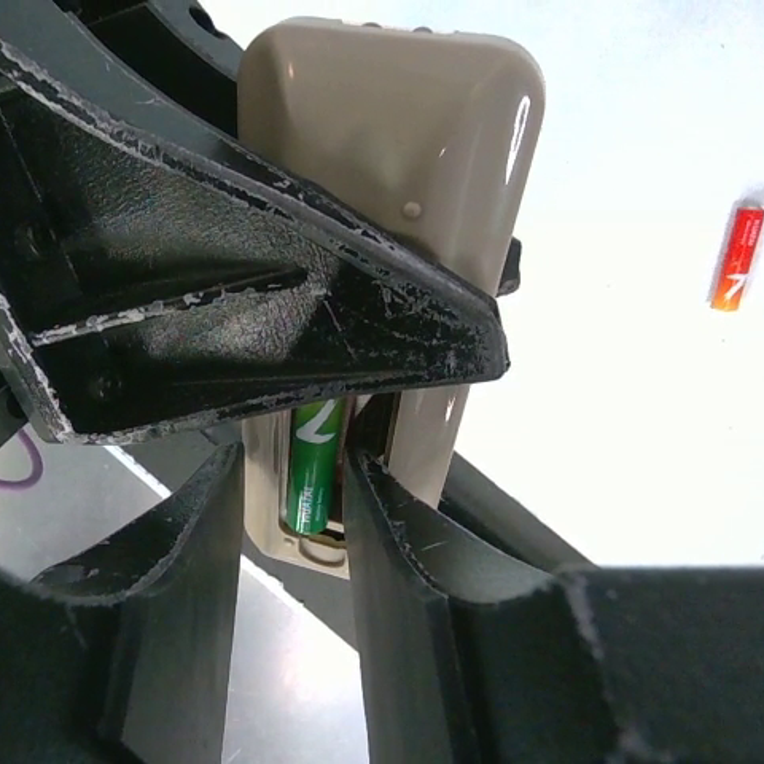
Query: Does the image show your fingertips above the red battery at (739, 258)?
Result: no
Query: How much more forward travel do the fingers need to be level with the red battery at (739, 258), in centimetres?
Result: 12.5 centimetres
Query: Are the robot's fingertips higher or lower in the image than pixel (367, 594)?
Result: higher
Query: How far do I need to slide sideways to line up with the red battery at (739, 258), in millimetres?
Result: 188 millimetres right
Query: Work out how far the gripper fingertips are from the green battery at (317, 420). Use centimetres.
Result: 2.1 centimetres
